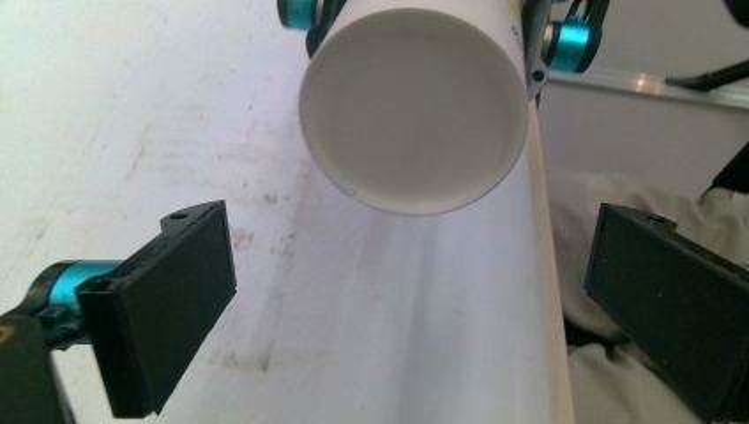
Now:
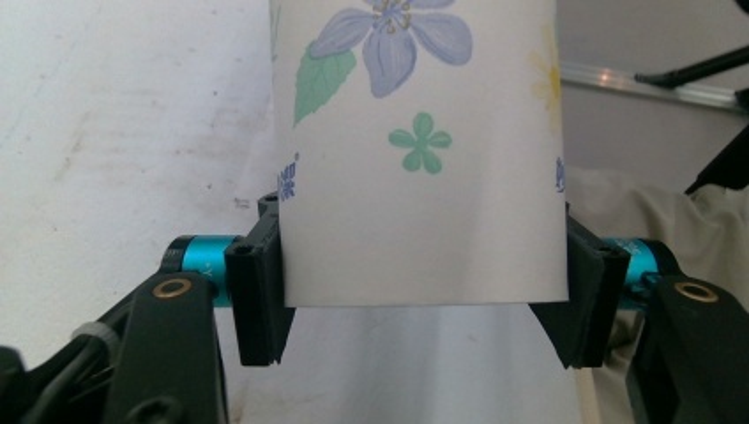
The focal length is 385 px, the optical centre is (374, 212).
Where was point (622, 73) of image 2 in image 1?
[652, 76]
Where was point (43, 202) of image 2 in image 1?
[117, 196]
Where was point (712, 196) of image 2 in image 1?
[718, 200]
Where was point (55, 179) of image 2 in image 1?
[125, 178]
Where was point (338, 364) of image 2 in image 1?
[345, 329]
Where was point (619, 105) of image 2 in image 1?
[648, 109]
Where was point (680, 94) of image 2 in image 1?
[715, 97]
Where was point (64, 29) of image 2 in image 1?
[131, 55]
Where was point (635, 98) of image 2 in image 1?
[665, 101]
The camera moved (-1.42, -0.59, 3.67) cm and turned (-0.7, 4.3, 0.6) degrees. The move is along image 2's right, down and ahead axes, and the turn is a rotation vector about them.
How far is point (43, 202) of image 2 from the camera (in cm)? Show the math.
In image 1: (117, 196)
Lens distortion: small
Corrected for the turn = (117, 196) rotated by (0.7, -4.3, -0.6) degrees = (73, 193)
Disparity in x = 73 − 43 = 30 px
Pixels from centre = 73 − 374 = -301 px
Depth = (focal length × move right − pixels from centre × move ahead) ÷ disparity = (385 × (-1.42) − (-301) × 3.67) ÷ 30 = (-546.7 − (-1104.67)) ÷ 30 = 557.97 ÷ 30 = 18.6 cm
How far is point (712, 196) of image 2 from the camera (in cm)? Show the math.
In image 1: (718, 200)
Lens distortion: small
Corrected for the turn = (718, 200) rotated by (0.7, -4.3, -0.6) degrees = (669, 193)
Disparity in x = 669 − 712 = -43 px
Pixels from centre = 669 − 374 = 295 px
Depth = (focal length × move right − pixels from centre × move ahead) ÷ disparity = (385 × (-1.42) − 295 × 3.67) ÷ (-43) = (-546.7 − 1082.65) ÷ (-43) = -1629.35 ÷ (-43) = 37.9 cm
